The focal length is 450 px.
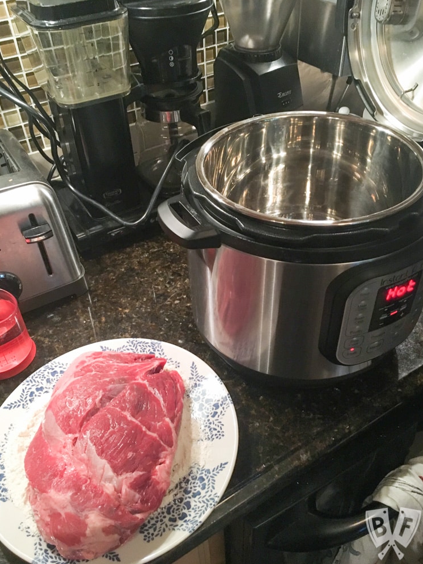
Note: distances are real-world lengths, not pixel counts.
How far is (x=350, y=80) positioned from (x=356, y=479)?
782 millimetres

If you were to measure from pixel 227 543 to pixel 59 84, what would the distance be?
80 cm

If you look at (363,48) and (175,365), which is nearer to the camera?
(175,365)

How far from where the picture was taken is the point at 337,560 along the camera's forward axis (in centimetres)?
78

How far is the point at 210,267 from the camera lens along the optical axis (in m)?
0.56

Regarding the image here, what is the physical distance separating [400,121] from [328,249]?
495 mm

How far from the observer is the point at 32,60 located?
2.64ft

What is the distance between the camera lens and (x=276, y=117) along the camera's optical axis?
0.71 metres

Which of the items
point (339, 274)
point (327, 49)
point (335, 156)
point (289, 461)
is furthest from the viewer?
point (327, 49)

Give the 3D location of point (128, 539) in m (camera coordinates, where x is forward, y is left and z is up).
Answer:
(0.49, 0.09, -0.28)

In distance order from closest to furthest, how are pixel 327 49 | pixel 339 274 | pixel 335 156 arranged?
pixel 339 274, pixel 335 156, pixel 327 49

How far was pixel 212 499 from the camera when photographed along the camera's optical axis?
0.52 m

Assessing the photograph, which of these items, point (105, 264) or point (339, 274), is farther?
point (105, 264)

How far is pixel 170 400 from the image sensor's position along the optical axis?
1.92 ft

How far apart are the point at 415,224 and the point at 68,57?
592 mm

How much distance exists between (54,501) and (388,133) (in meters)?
0.64

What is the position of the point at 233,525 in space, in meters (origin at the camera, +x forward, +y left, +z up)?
(0.65, -0.03, -0.35)

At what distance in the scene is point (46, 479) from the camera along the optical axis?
1.64 feet

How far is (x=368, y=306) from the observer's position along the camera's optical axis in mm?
520

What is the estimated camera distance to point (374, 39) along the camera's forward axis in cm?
84

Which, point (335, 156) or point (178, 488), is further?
point (335, 156)

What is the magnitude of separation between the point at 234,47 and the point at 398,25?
32 cm

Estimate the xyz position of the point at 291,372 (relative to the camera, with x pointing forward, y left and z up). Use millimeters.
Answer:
(590, -104, -117)
